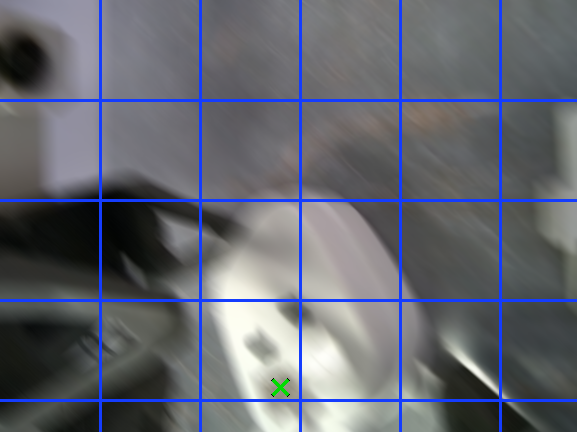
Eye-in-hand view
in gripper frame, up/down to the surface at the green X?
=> 1.8 centimeters down
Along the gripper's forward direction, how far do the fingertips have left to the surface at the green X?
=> 0.9 centimeters
